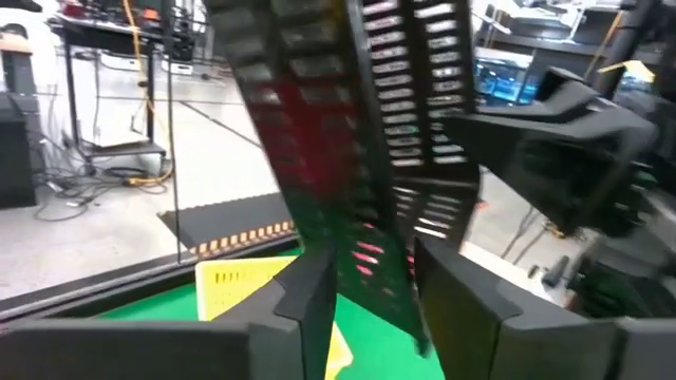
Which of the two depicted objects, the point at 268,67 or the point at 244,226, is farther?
the point at 244,226

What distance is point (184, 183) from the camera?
249.6cm

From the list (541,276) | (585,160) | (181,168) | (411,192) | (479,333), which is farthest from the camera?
(181,168)

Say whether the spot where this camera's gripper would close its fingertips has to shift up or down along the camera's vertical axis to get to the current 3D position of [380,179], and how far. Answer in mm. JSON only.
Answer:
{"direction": "up", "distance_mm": 23}

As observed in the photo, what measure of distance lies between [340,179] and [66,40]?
109.68 inches

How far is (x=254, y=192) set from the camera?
259.4 centimetres

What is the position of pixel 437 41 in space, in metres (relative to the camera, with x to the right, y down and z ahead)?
(0.046, -0.072, 0.160)

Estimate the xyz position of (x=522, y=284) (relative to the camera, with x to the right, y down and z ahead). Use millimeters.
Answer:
(291, 146, 545)

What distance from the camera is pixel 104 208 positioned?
200.3 cm

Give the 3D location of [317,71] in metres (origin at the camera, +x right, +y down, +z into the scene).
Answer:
(-0.006, -0.034, 0.095)

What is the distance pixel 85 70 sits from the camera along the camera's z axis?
103.47 inches

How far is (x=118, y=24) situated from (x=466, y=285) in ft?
9.039

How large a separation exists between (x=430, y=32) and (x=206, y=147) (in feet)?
11.198

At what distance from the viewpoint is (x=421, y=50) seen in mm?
164

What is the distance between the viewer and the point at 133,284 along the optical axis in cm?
36.2

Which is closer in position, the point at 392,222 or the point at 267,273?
the point at 392,222

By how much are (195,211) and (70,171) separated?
0.933 meters

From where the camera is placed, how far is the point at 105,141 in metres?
2.427

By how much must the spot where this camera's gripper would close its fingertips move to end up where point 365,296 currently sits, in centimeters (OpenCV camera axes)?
(0.0, 2.0, 2.2)

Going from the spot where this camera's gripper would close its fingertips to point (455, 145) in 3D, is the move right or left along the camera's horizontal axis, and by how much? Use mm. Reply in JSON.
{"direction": "right", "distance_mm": 50}

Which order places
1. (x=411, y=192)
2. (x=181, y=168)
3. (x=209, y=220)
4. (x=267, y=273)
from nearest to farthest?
(x=411, y=192), (x=267, y=273), (x=209, y=220), (x=181, y=168)

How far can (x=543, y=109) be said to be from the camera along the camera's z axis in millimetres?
180

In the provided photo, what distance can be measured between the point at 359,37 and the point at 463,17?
0.093 metres

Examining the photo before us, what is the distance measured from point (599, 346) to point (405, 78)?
15.4cm

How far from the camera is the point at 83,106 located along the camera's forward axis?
2.655m

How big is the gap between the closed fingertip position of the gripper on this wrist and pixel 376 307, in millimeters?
33

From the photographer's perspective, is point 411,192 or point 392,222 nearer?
point 392,222
